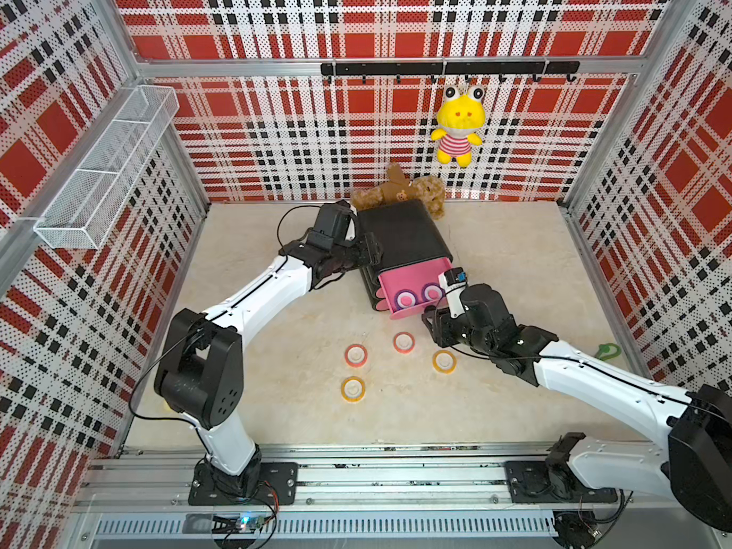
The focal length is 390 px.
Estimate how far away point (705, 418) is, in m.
0.46
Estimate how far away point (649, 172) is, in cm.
93.9
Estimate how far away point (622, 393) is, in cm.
48.2
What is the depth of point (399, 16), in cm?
85.0
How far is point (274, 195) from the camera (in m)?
1.28
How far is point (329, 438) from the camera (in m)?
0.81
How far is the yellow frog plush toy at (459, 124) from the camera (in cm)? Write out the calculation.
Physical span ≈ 10.8 cm
Opposite edges: (437, 122), (481, 127)
Span in the image = √((481 − 437)² + (127 − 122)²) = 44 px
Depth = focal length × physical span ÷ span in the image = 390 × 10.8 ÷ 44 = 95.7 cm
